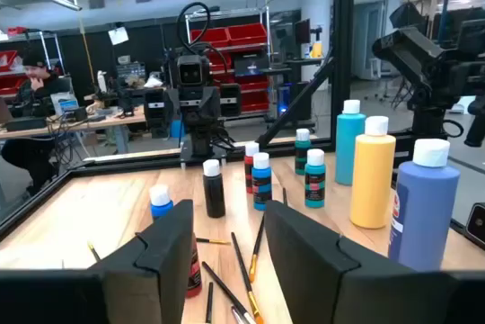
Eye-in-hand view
1. As the wrist camera sees it, which direction, right or left, brings the gripper toward contact with the white cap at (432, 148)?
A: right
B: left
A
2. To keep the white cap at (432, 148) in the shot while discarding one half, left or right, which half goes?
A: left
B: right
A
